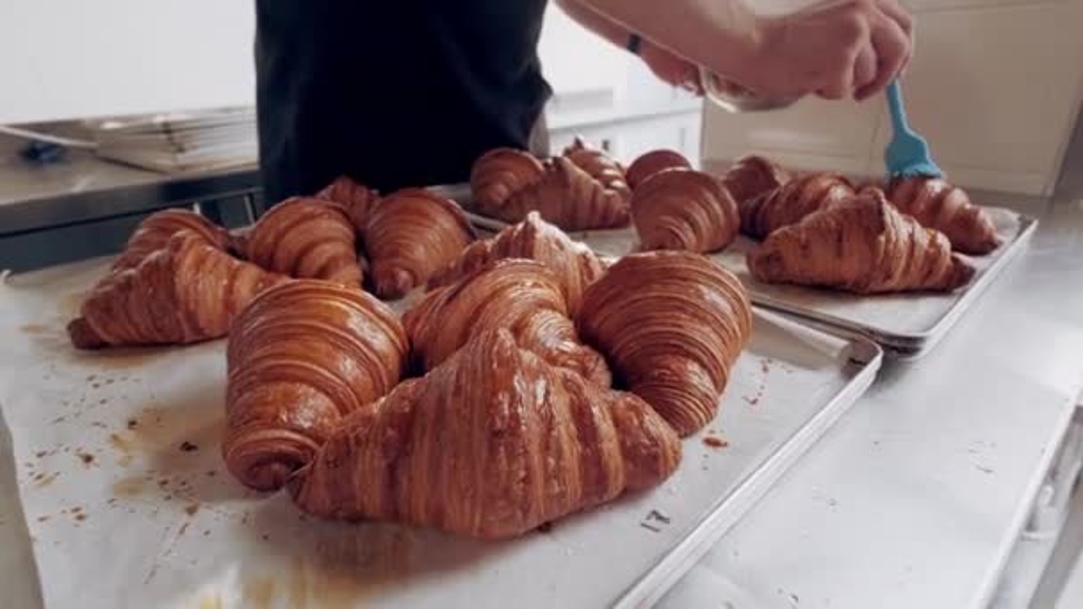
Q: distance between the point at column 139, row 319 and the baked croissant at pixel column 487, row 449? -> approx. 26.3cm
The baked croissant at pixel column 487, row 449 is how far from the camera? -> approx. 31.4cm
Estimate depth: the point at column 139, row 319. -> approx. 46.5cm
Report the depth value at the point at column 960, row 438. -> approx. 37.8cm
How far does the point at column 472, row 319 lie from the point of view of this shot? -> approx. 39.3cm
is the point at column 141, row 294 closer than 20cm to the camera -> no
